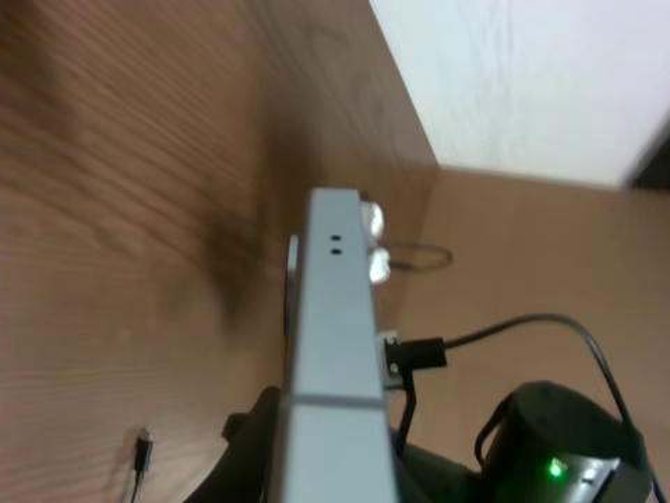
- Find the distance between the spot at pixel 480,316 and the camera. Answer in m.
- 0.976 metres
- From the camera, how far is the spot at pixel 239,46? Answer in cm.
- 35.0 centimetres
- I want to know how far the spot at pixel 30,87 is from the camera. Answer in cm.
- 21.4 centimetres
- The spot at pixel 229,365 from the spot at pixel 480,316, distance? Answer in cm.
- 67.0 centimetres
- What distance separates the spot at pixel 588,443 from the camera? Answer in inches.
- 9.0 inches
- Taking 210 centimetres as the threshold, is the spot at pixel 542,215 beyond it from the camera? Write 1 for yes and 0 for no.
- 0
